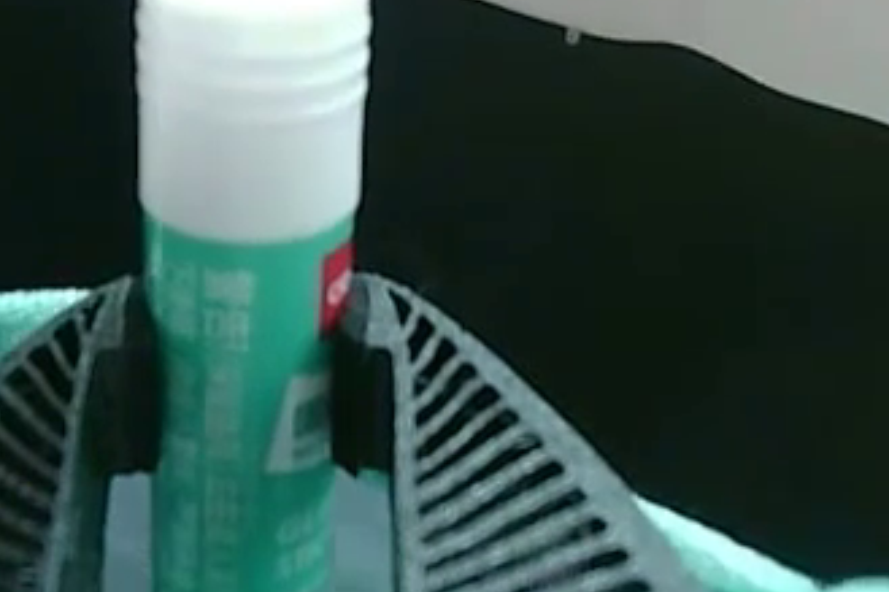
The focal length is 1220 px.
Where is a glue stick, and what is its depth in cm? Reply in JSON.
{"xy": [252, 28], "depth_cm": 10.9}
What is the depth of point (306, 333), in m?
0.122
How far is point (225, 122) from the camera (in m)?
0.113
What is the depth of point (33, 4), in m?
0.568
